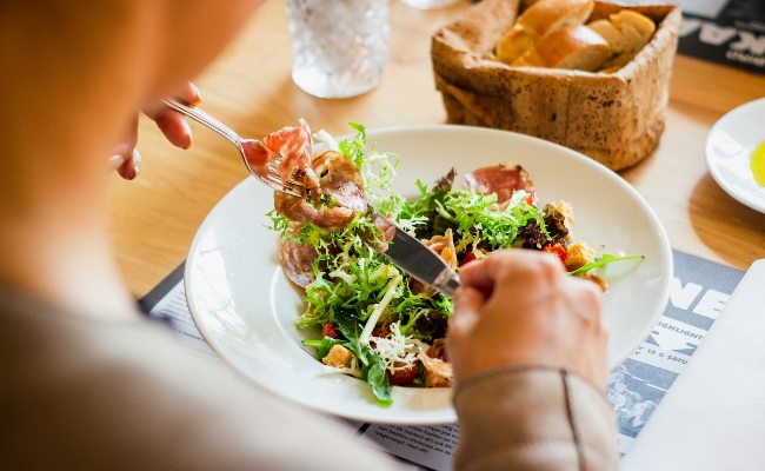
Is the breadth of the cured meat slice at pixel <332, 186> smaller than 7 cm? Write 1 for yes and 0 for no.
1

How wide is the salad greens pile, so I know how far to open the claw in cm?
16.0 cm.

Could you estimate how far the white plate at pixel <273, 306> is from the camera in cm?
75.9 cm.

